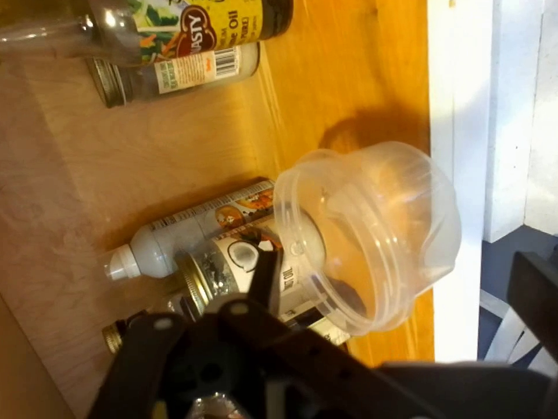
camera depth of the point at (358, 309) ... 249 mm
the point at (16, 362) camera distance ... 392 mm
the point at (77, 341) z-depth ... 477 mm
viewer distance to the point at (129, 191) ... 452 mm
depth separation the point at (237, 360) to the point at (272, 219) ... 309 mm
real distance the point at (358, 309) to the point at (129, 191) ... 295 mm
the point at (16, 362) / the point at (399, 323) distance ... 344 mm
